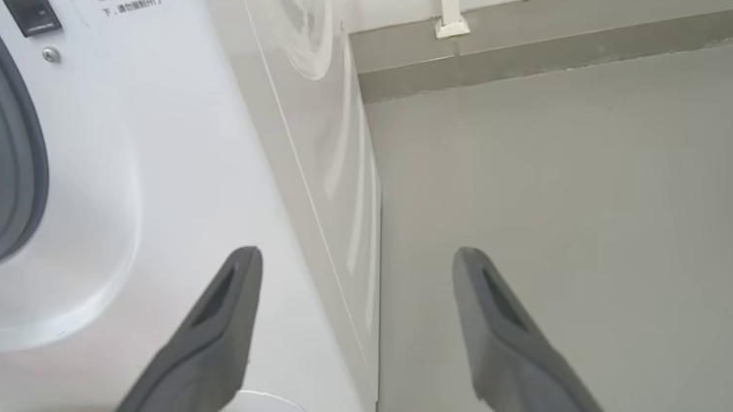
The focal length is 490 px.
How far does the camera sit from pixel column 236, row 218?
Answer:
27.9 cm
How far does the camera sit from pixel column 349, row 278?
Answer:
42.7 cm
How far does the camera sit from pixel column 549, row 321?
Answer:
53.8 cm
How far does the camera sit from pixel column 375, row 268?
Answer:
57.9 cm
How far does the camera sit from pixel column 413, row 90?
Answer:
93.5 cm
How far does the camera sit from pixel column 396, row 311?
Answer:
58.5 cm
